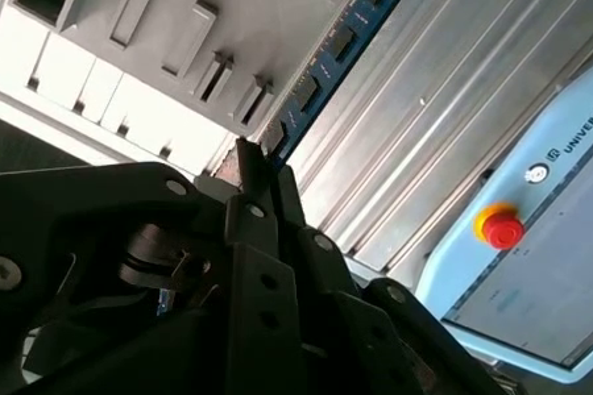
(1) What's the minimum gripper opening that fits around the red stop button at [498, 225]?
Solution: Roughly 38 millimetres
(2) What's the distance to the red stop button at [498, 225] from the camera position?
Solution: Roughly 410 millimetres
